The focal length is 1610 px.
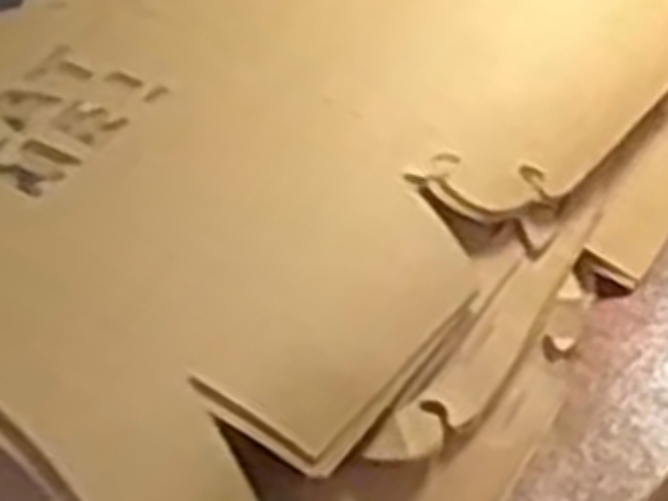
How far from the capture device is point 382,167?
1.555 feet

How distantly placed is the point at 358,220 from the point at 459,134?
0.046 m

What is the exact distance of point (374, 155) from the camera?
0.476 m

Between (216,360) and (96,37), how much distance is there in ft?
0.455

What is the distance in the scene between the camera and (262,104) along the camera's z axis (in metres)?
0.488

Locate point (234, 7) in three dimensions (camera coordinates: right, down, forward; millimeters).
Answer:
(-31, -78, 521)

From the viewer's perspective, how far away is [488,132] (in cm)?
48.9

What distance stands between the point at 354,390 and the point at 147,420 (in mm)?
56

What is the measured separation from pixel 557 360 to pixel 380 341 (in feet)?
0.219

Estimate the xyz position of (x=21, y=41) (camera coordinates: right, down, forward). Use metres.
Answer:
(-0.100, -0.068, 0.541)

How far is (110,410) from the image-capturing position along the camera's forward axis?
0.429m

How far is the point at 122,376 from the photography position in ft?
1.425

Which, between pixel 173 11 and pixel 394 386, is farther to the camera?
pixel 173 11

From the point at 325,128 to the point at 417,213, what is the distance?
39 millimetres

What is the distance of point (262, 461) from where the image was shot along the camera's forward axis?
0.441m

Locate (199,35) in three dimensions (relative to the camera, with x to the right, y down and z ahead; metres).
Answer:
(-0.041, -0.068, 0.515)

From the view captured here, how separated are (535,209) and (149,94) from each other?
122 millimetres

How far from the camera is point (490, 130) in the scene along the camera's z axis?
1.603 ft

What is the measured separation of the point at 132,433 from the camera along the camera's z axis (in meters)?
0.424

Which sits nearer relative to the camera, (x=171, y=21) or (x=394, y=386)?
(x=394, y=386)
